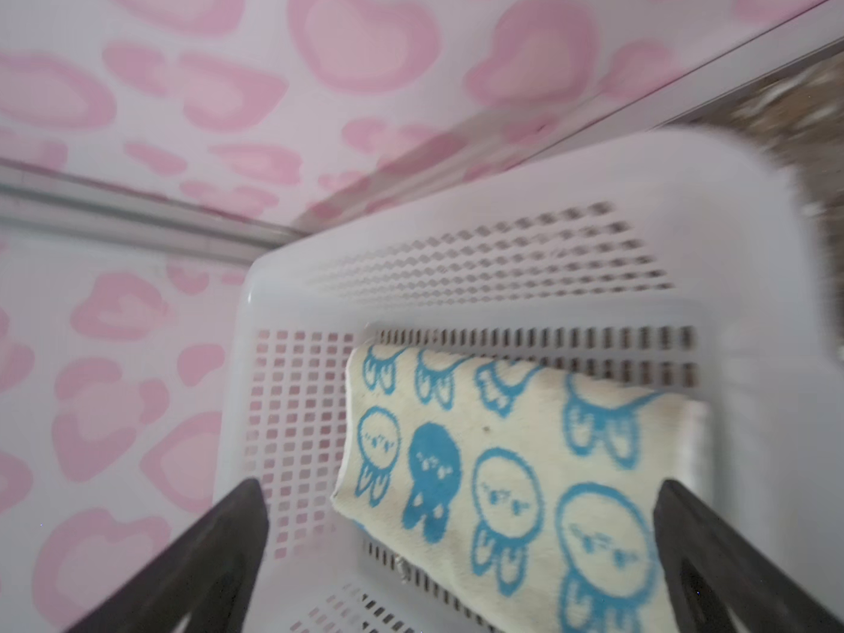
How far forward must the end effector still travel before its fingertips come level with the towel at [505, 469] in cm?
8.9 centimetres more.
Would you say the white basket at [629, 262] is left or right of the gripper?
I'd say right.
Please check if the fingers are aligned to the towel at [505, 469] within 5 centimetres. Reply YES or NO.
NO.
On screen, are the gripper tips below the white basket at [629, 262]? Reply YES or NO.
YES.
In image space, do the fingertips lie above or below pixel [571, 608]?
The fingertips appear above pixel [571, 608] in the picture.
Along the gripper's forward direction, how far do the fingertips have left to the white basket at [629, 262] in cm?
About 8.8 centimetres.
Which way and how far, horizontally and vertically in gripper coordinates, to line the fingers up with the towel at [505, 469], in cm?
Shift 2.8 centimetres right and 9.9 centimetres down.
